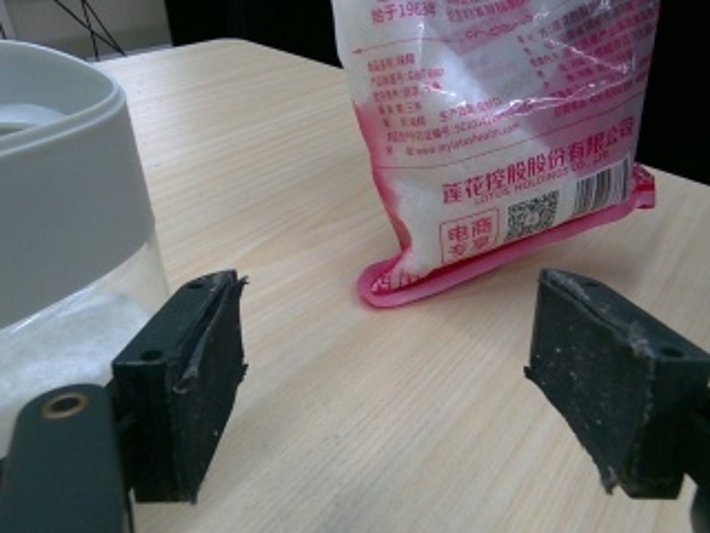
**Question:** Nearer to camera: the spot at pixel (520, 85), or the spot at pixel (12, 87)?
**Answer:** spot at pixel (12, 87)

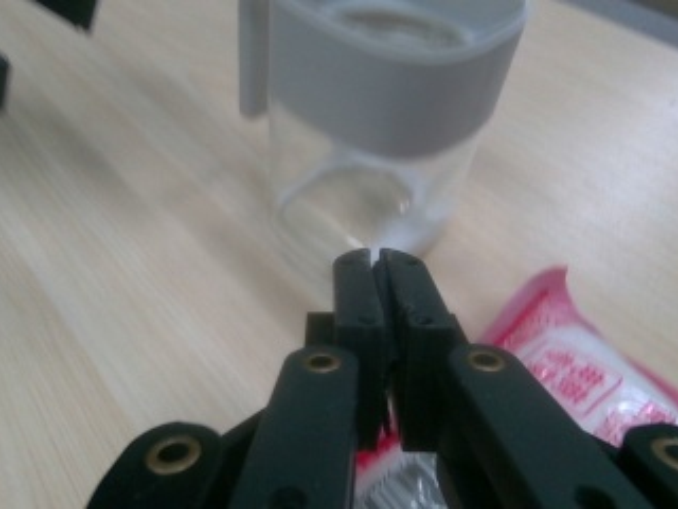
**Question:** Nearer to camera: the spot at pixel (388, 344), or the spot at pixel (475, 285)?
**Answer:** spot at pixel (388, 344)

